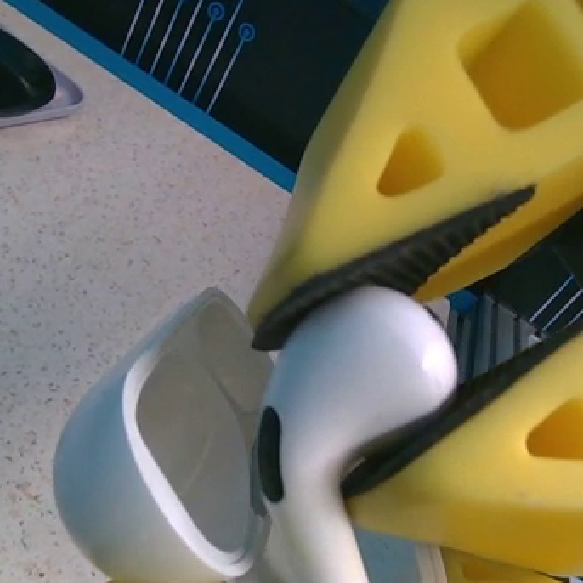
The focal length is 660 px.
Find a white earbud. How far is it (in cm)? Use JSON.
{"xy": [367, 364], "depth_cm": 5.2}
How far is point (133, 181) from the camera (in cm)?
53.6
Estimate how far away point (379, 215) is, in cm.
5.4
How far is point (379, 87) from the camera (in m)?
0.06
